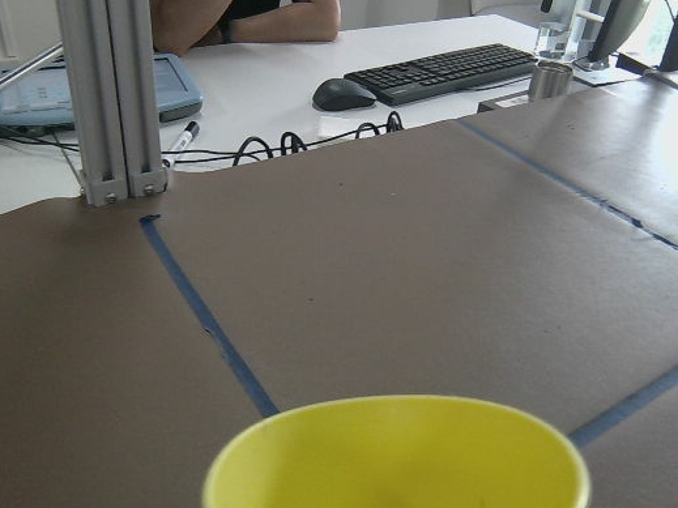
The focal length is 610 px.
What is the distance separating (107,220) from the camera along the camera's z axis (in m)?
0.514

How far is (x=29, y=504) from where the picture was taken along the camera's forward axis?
0.303 metres

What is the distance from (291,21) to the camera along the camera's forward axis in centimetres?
123.5

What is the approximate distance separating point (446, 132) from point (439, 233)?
0.222 metres

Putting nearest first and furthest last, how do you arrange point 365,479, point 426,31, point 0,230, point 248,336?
point 365,479
point 248,336
point 0,230
point 426,31

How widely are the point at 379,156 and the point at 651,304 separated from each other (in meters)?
0.306

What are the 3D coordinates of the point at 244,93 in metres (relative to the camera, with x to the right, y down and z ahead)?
(-0.157, -0.268, 1.009)

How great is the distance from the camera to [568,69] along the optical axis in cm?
86.3

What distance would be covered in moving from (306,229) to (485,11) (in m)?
1.823

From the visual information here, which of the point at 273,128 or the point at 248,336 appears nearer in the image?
the point at 248,336

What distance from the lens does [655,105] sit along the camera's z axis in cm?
83.8

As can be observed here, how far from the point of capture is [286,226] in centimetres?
52.5

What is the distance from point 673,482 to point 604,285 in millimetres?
180

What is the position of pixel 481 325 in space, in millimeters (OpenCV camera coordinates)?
(101, 51, 434)

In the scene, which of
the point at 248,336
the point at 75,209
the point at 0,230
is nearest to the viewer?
the point at 248,336

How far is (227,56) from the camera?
115.7 centimetres

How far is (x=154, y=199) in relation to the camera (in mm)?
546

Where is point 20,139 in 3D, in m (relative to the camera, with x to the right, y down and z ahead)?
(-0.432, -0.156, 0.825)

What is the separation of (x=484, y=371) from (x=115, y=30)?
365 millimetres

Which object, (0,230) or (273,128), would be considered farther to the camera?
(273,128)

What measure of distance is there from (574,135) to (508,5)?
1565 mm

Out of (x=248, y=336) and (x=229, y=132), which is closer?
(x=248, y=336)

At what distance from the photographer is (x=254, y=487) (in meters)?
0.148
